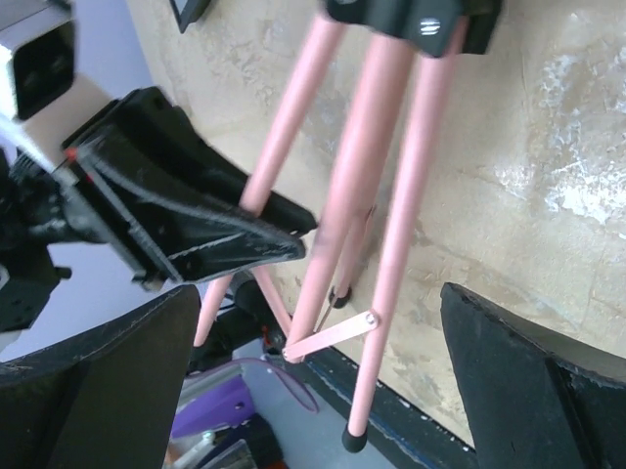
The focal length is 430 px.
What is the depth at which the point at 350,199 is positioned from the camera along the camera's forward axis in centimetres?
21.7

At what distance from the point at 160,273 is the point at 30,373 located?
188 mm

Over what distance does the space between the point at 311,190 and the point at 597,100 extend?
0.268m

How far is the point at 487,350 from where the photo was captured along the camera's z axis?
4.14 inches

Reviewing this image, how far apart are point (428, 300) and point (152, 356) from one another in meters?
0.249

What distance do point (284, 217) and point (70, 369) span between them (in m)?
0.176

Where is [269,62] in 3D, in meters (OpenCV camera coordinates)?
(-0.039, -0.157, 0.388)

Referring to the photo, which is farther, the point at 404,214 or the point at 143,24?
the point at 143,24

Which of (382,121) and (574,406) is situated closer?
(574,406)

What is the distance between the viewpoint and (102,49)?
0.761 meters

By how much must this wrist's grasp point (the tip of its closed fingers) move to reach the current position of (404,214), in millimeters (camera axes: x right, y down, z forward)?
(41, -37, 47)

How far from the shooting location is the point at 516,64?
19.7cm

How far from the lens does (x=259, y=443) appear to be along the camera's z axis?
3.124ft

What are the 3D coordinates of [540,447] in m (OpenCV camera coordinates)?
(0.044, 0.041, 0.079)

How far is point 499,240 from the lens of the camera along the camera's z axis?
243mm

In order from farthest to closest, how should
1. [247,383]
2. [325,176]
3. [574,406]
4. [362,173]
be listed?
[247,383]
[325,176]
[362,173]
[574,406]

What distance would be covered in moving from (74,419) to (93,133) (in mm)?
170

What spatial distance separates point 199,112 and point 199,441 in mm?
756

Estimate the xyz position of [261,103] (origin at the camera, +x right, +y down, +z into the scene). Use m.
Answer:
(-0.052, -0.133, 0.431)

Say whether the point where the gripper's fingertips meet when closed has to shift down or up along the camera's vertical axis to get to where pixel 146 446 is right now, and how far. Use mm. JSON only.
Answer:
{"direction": "down", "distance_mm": 24}

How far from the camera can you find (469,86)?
0.223 metres

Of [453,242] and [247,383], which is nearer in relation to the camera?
[453,242]

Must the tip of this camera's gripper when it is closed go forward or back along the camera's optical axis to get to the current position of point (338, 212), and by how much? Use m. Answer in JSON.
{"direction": "forward", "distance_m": 0.074}

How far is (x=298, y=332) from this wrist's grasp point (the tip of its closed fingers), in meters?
0.144

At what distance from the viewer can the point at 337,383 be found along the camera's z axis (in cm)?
52.8

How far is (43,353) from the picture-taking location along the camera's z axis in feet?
0.289

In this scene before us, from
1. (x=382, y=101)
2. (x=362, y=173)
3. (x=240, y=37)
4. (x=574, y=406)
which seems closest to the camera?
(x=574, y=406)
